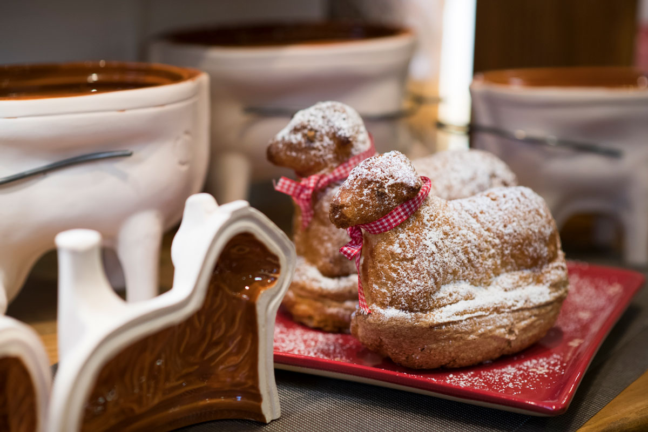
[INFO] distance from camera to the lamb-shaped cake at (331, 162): 841 millimetres
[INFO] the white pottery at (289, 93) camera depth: 1024 millimetres
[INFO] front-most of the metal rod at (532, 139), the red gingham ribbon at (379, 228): the red gingham ribbon
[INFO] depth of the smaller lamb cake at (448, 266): 764 millimetres
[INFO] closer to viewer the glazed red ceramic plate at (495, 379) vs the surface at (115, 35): the glazed red ceramic plate at (495, 379)
